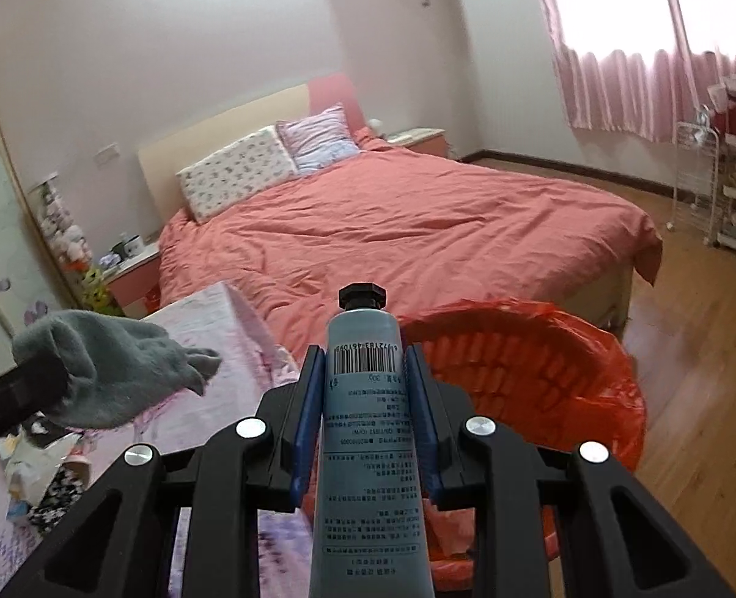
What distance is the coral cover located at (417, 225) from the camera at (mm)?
1172 millimeters.
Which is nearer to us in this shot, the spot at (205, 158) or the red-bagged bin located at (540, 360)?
The red-bagged bin located at (540, 360).
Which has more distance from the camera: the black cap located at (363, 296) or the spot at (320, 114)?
The spot at (320, 114).
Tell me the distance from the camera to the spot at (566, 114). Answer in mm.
2052 millimeters.
